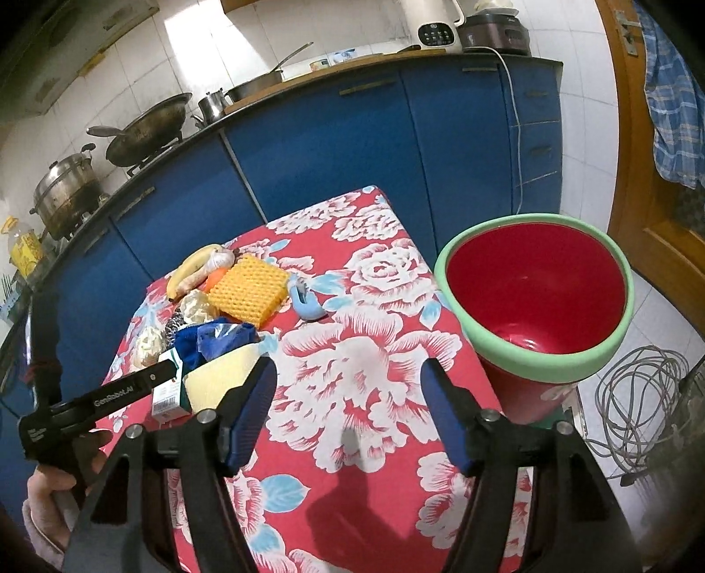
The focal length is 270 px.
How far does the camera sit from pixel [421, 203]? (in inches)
About 30.2 in.
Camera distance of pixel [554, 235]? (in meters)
About 0.297 m from the camera.
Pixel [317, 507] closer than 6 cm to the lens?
No
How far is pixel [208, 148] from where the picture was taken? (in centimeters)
It's roughly 50.8 cm from the lens.
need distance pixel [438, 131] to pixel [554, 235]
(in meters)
It comes to 0.513 m.
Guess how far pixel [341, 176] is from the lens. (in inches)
Roughly 25.8 in.
